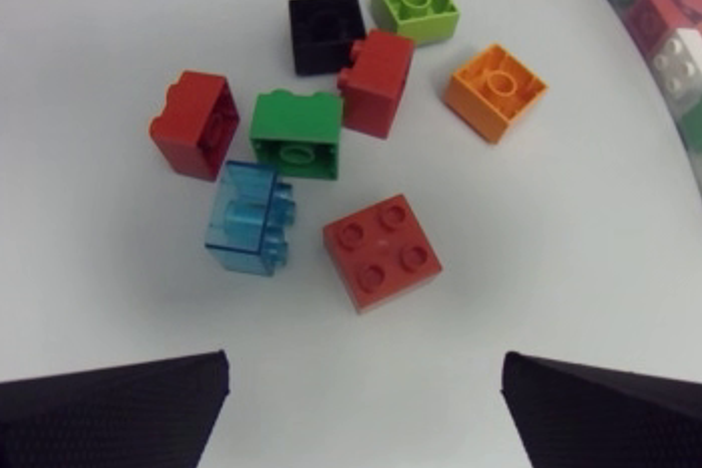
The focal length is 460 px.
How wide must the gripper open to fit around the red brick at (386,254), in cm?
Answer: 3.2 centimetres
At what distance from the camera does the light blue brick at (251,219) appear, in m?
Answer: 0.144 metres
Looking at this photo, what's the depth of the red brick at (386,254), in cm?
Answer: 15.6 centimetres
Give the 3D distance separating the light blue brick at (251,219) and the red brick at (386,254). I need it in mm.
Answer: 47 millimetres
